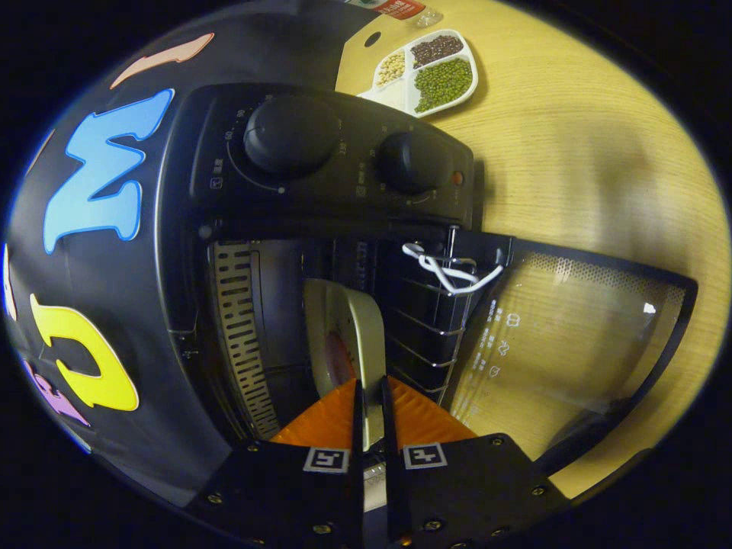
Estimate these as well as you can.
Can you tell how far the spot at pixel x=557, y=281 is from the camera? Use centimeters. Use a full sentence. -> The z-distance from the camera to the spot at pixel x=557, y=281 is 11.8cm.
Who's farther from the camera here, the spot at pixel x=191, y=319 or the spot at pixel x=428, y=210? Use a full sentence. -> In this photo, of the spot at pixel x=191, y=319 and the spot at pixel x=428, y=210, the more distant one is the spot at pixel x=428, y=210.
Estimate how far from the lens the plate seen at x=351, y=335 is. Use centimeters. Use a full sentence. -> Relative to the camera, the plate seen at x=351, y=335 sits at a depth of 13.9cm.
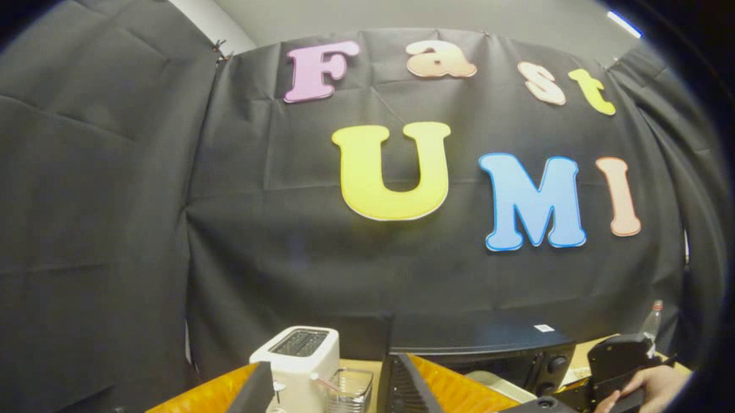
Can you tell how far the electric oven seen at x=474, y=350 is from the camera? Use centimeters. Use a full sentence. -> The z-distance from the camera to the electric oven seen at x=474, y=350 is 35.8cm.
Who's farther from the camera here, the white toaster seen at x=297, y=373 or the spot at pixel x=210, y=376? Use a full sentence. -> In this photo, of the white toaster seen at x=297, y=373 and the spot at pixel x=210, y=376, the more distant one is the spot at pixel x=210, y=376.
Estimate how far from the lens the spot at pixel x=373, y=290 is. Use centimeters. Use a full sentence. -> Relative to the camera, the spot at pixel x=373, y=290 sits at a depth of 71.1cm.
